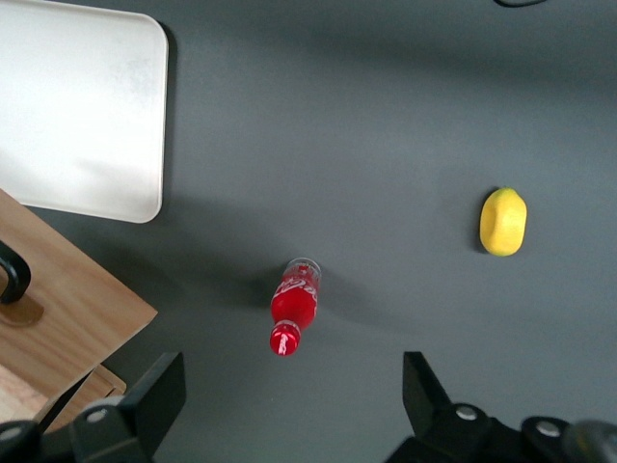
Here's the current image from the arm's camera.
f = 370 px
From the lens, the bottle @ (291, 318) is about 15.0 in away.
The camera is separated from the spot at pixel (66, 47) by 19.0 in.
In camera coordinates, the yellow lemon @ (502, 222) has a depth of 17.7 in.
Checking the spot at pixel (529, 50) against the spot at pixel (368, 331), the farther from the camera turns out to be the spot at pixel (368, 331).
